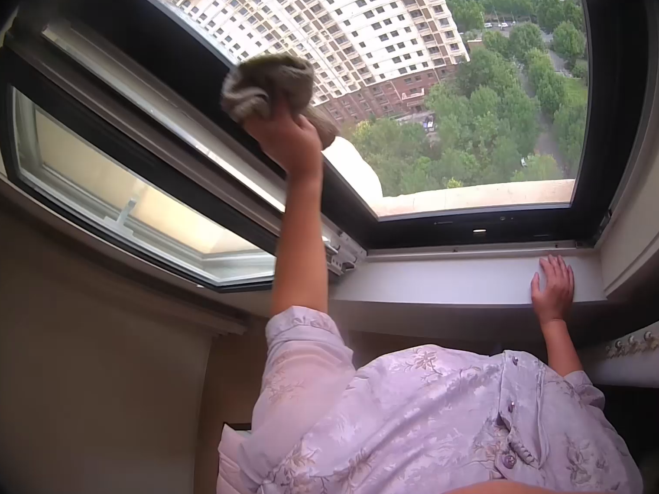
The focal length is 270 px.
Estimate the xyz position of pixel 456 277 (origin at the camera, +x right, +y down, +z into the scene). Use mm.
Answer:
(274, 64, 532)

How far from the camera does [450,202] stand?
2.158ft

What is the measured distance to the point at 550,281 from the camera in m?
0.381

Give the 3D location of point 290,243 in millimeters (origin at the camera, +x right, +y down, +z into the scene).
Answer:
(-53, -4, 367)

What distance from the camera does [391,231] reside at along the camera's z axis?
2.004 ft

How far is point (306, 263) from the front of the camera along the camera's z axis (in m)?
0.369

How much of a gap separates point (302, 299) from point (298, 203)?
0.432 ft

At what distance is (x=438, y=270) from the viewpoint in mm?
564

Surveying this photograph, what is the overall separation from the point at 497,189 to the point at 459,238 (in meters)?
0.213

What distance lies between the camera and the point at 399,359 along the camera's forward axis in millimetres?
277

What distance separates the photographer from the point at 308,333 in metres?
0.312

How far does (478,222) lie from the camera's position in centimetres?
52.4

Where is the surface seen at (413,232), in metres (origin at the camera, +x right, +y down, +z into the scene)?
(0.192, -0.035, 0.596)

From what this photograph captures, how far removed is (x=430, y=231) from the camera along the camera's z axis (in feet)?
1.889
